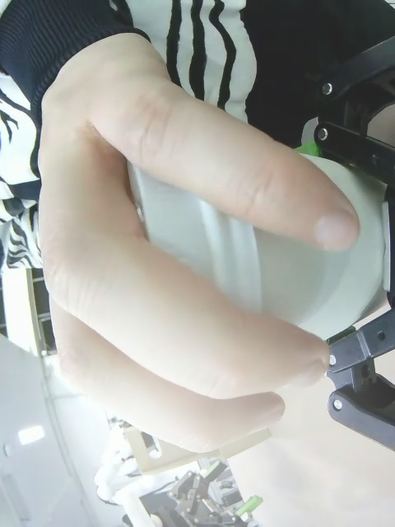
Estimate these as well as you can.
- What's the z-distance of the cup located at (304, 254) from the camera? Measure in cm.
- 7.8 centimetres.
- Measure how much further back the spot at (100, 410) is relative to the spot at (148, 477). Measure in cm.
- 380.9 centimetres.
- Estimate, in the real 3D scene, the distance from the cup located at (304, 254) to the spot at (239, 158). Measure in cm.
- 3.4 centimetres.
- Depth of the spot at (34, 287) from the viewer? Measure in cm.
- 605.8 centimetres.
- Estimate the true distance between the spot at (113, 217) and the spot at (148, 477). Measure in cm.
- 218.0 centimetres.
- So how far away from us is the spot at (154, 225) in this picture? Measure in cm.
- 6.9 centimetres.
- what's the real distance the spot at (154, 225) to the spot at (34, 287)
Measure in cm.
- 712.4 centimetres.
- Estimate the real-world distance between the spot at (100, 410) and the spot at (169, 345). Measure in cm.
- 653.8 centimetres.
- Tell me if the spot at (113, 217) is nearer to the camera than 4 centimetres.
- No.
